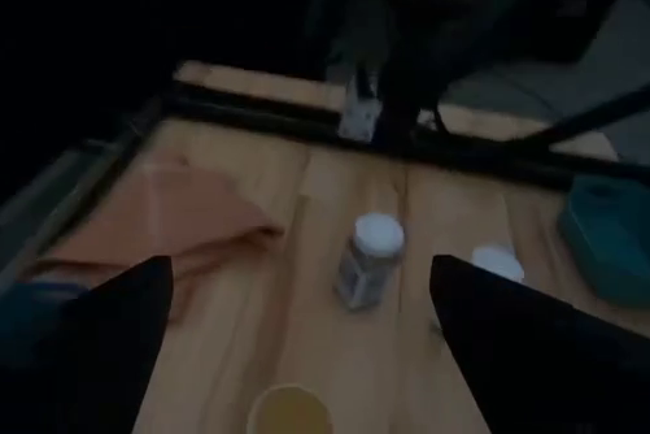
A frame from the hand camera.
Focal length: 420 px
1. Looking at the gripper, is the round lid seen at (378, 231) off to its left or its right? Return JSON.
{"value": "right"}
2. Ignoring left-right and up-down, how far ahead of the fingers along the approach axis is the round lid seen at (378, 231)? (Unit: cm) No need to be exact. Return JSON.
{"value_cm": 26}
